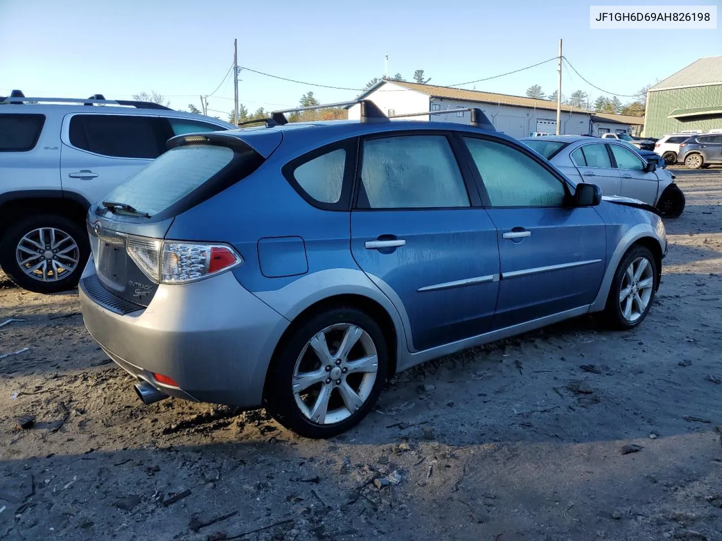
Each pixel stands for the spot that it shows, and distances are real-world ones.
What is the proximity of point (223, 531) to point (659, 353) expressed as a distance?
139 inches

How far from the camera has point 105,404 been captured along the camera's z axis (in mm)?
3549

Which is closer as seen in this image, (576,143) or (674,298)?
(674,298)

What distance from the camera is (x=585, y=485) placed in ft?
8.96

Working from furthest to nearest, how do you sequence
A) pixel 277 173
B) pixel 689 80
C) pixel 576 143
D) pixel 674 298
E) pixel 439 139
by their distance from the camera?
pixel 689 80 → pixel 576 143 → pixel 674 298 → pixel 439 139 → pixel 277 173

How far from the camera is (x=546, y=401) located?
3.61m

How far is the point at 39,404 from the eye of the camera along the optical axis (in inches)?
139

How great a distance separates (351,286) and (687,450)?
6.48ft

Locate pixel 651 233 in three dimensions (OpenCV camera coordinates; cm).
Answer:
(246, -32, 484)

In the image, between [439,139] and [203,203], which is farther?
[439,139]

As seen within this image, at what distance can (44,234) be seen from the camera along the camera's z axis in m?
5.95

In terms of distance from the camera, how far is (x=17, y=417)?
3.36m

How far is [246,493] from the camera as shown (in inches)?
105

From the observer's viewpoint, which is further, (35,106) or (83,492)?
(35,106)

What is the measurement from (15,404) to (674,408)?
4057 millimetres

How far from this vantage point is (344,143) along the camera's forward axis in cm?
319

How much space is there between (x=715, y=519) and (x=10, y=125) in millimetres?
6630

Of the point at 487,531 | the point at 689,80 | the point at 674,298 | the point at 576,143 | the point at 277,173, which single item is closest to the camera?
the point at 487,531

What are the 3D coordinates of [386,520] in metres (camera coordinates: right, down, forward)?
(0.11, 1.09, 2.49)

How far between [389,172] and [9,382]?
2.89 meters

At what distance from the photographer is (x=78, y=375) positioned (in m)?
3.95

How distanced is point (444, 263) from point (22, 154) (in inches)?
186

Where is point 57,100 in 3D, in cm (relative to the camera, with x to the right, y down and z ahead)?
(-327, -184, 616)
